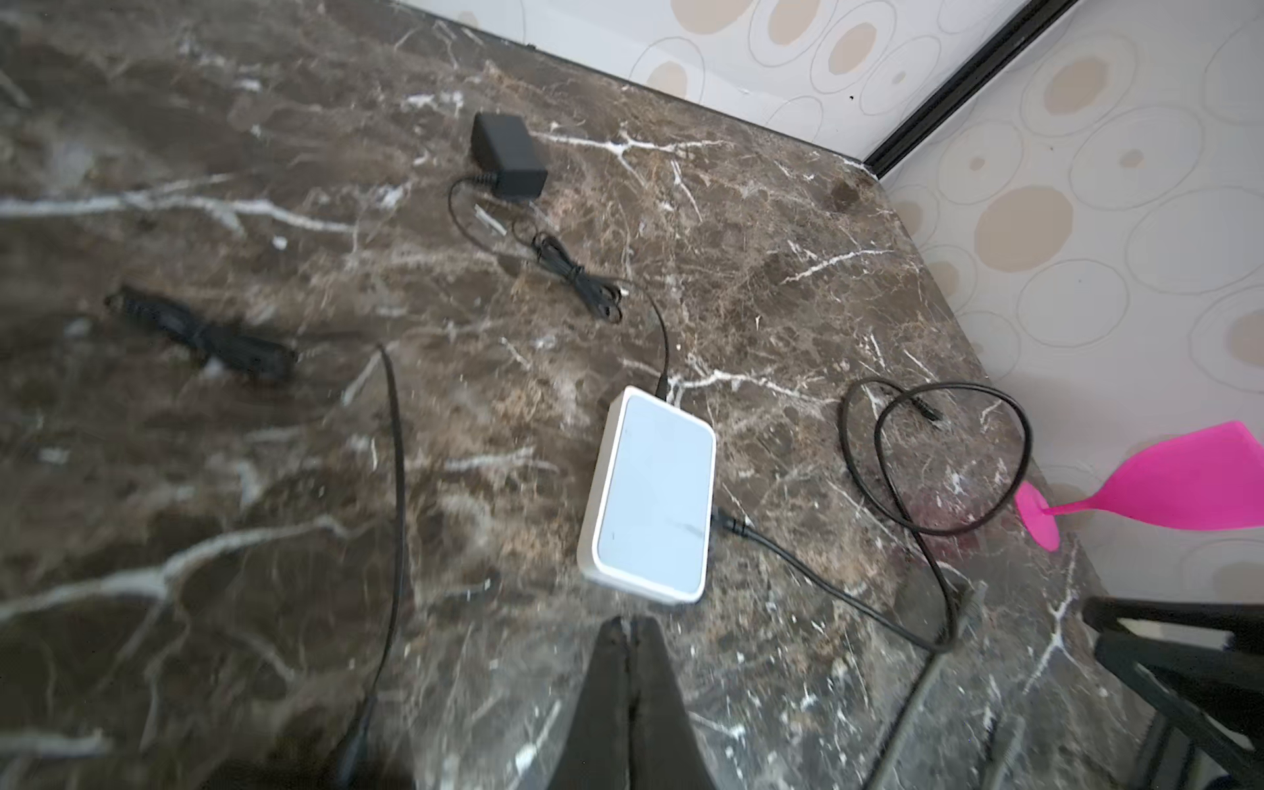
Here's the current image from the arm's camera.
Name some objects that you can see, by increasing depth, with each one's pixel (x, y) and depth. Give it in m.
black cable: [345, 763]; 0.168 m
black cable: [263, 359]; 0.203 m
white rectangular box: [645, 532]; 0.240 m
black power adapter: [503, 147]; 0.298 m
black cable: [602, 296]; 0.313 m

